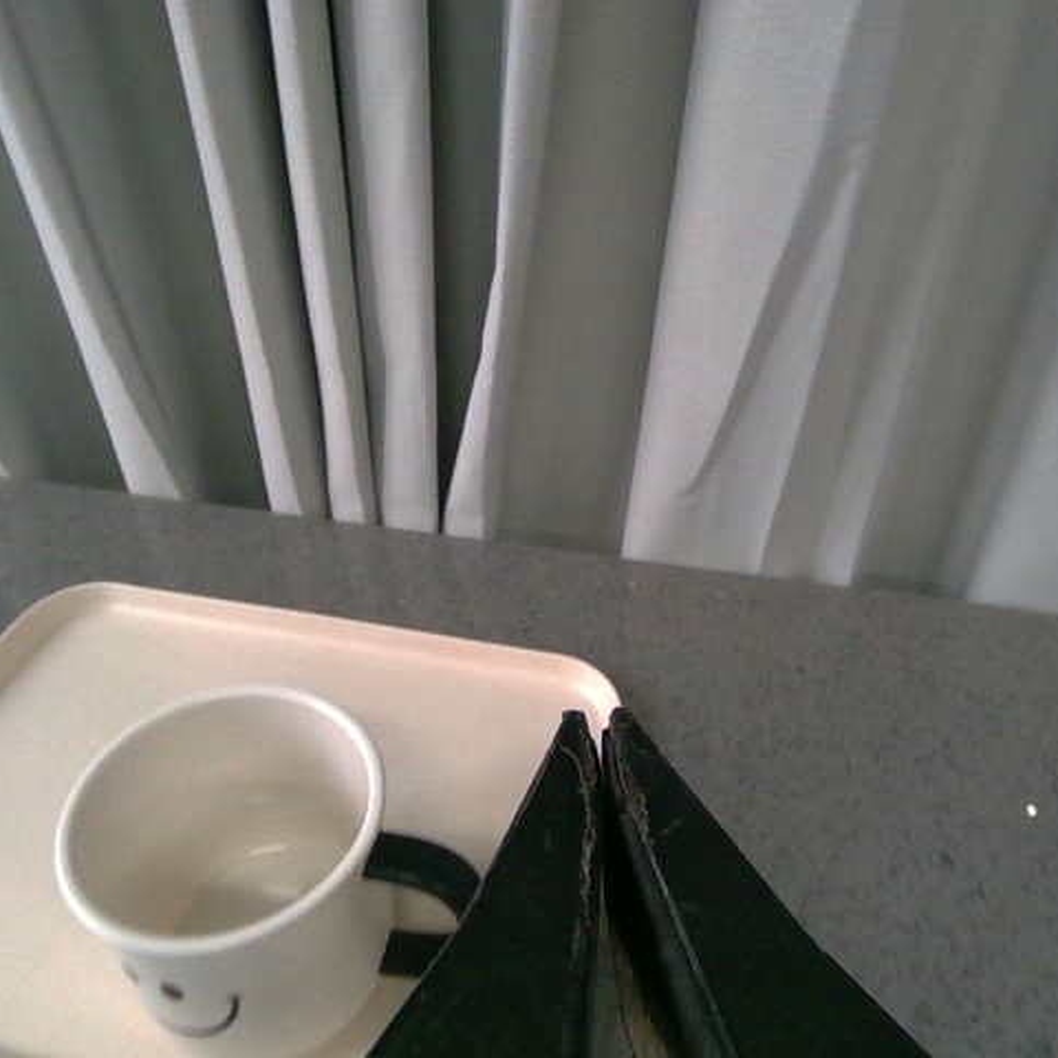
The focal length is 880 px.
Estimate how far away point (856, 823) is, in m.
0.36
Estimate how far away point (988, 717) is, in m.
0.41
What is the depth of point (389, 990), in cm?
29.7
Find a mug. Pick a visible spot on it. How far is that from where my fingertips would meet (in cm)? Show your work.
Where the fingertips would meet: at (596, 736), depth ≈ 10.0 cm
Mug: at (221, 843), depth ≈ 32.6 cm
Forward = object depth − fingertip depth = 32.6 − 10.0 = 22.6 cm
Right of the fingertips ≈ -12.2 cm
Down from the fingertips ≈ 9.1 cm
Straight-line distance = √(forward² + right² + down²) = √(22.6² + (-12.2)² + 9.1²) = 27.2 cm
